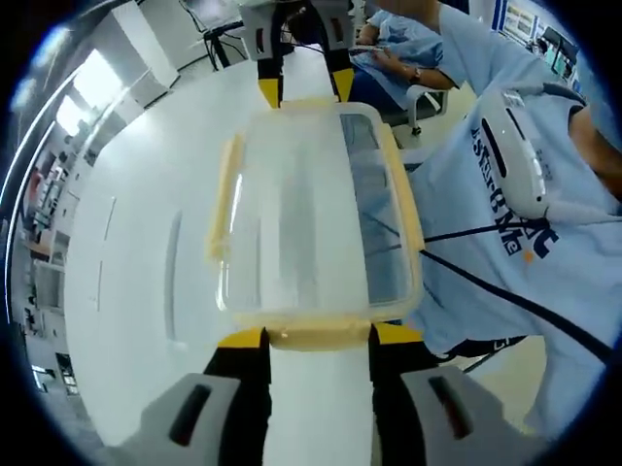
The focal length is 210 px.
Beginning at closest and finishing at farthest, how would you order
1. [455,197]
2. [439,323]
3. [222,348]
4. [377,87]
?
[222,348], [455,197], [439,323], [377,87]

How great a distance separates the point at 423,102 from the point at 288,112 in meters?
0.95

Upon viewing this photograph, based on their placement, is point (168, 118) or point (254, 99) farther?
point (168, 118)

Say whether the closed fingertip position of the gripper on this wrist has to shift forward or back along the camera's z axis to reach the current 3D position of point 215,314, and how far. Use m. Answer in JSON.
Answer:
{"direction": "forward", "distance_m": 0.081}

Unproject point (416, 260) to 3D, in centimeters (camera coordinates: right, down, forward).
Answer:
(6.7, 1.9, 12.5)

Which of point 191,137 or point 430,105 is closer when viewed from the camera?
point 191,137

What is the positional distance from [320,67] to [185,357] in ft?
1.91

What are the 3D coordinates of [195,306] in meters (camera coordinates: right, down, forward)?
(-0.150, 0.092, 0.212)

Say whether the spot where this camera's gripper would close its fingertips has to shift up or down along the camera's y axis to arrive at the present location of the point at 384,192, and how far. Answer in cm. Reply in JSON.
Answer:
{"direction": "up", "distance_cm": 9.7}

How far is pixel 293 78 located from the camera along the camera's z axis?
340mm

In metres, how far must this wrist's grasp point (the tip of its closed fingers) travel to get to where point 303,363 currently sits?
0.10

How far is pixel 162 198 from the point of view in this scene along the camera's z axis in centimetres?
28.3

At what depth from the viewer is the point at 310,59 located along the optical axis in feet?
1.21

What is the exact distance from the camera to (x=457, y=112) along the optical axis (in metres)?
1.15

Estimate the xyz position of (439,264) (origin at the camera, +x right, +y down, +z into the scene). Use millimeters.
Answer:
(178, 46, 255)

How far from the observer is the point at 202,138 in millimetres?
315

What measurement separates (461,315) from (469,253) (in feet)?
0.33

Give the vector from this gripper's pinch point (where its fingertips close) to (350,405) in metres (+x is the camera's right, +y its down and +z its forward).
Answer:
(0.037, 0.128, 0.028)

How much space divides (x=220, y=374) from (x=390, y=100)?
900 mm

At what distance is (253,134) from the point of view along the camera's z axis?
0.586ft

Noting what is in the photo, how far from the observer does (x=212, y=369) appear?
6.2 centimetres

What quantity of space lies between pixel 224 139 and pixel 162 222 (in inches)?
6.88

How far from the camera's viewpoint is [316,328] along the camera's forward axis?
0.11 meters

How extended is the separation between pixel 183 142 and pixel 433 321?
1.898ft

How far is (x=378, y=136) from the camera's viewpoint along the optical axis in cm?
16.8

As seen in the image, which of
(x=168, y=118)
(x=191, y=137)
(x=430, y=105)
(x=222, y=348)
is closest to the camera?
(x=222, y=348)
